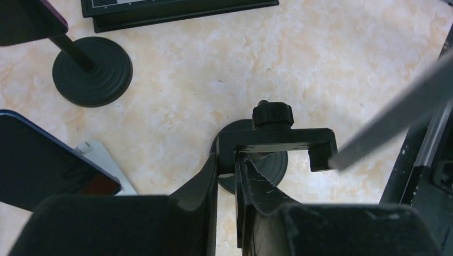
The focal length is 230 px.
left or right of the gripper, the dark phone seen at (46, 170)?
Left
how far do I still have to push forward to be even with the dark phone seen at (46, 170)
24 mm
